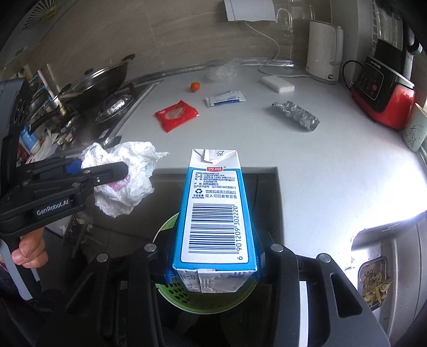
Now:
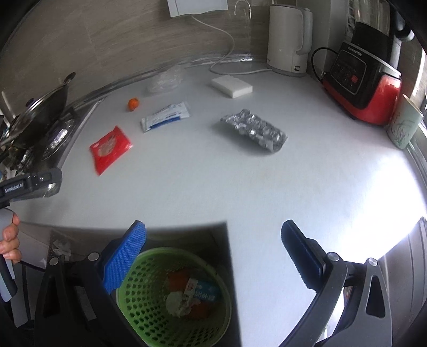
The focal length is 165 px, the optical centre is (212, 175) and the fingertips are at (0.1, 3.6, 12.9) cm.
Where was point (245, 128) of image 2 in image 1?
[289, 113]
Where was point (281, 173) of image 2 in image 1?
[315, 145]
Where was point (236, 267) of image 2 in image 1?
[283, 198]
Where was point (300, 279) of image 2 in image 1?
[329, 219]
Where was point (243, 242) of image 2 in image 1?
[287, 183]
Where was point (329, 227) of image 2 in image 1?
[350, 189]
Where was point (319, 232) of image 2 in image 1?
[342, 189]
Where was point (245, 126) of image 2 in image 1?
[290, 112]
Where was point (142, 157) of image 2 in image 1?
[209, 123]
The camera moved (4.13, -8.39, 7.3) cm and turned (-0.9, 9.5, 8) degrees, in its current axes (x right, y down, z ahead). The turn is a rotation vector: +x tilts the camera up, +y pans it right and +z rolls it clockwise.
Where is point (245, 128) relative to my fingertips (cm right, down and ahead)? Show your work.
Same point in image 1: (289, 113)
Lens distortion: too large to triangulate
Depth ≈ 26.8 cm
Right of the camera ≈ 5.5 cm
Down from the camera ≈ -8.0 cm
From the fingertips = (right, down, depth) − fingertips = (5.5, -8.0, 26.8) − (0.1, 3.6, 12.9) = (5.4, -11.6, 13.9) cm
Would the fingertips close on that exact spot? no
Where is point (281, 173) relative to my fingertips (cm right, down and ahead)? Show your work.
Same point in image 1: (315, 145)
Lens distortion: too large to triangulate
Depth ≈ 22.7 cm
Right of the camera ≈ 10.1 cm
Down from the camera ≈ -0.4 cm
From the fingertips = (right, down, depth) − fingertips = (10.1, -0.4, 22.7) − (0.1, 3.6, 12.9) = (10.0, -4.0, 9.8) cm
Would the fingertips close on that exact spot? no
